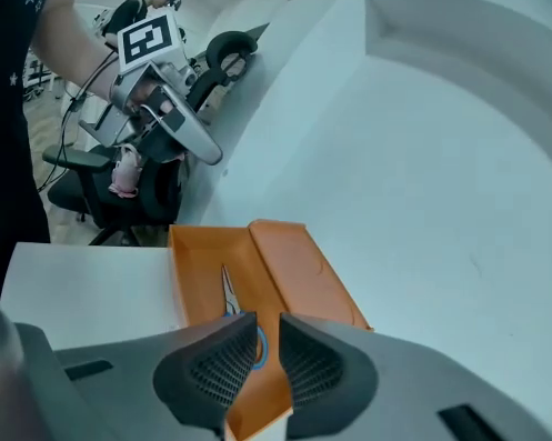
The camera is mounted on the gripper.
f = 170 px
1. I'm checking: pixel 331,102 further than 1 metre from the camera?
no
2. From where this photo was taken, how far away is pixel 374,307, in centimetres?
44.7 centimetres
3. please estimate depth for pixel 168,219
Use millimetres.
932 millimetres
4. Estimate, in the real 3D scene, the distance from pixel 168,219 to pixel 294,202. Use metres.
0.787 metres
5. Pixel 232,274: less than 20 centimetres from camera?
no
